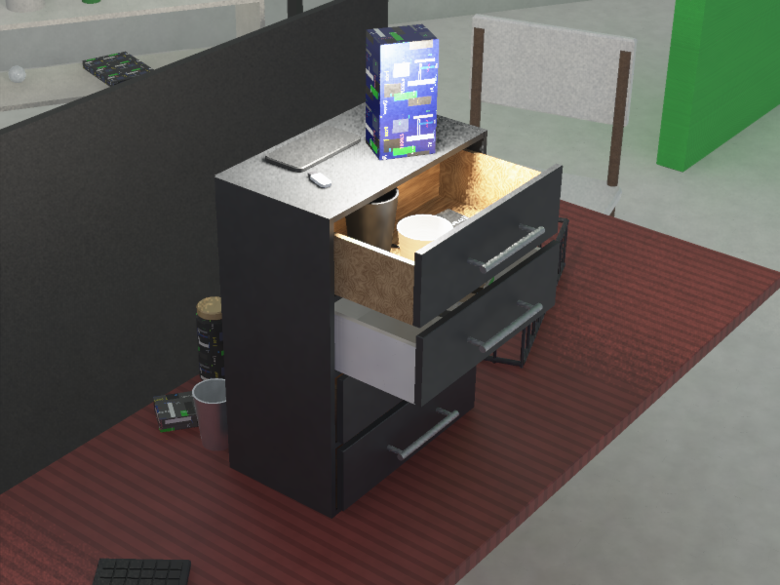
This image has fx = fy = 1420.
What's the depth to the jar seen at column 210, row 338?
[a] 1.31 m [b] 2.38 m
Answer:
[b] 2.38 m
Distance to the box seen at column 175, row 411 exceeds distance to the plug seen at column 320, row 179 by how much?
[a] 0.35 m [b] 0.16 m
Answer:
[a] 0.35 m
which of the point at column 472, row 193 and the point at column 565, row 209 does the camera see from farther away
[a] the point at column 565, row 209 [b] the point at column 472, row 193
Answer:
[a] the point at column 565, row 209
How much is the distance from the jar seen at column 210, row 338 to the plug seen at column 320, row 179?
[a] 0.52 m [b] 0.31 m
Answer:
[a] 0.52 m
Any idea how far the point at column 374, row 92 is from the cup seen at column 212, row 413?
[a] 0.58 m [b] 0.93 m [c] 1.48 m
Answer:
[a] 0.58 m
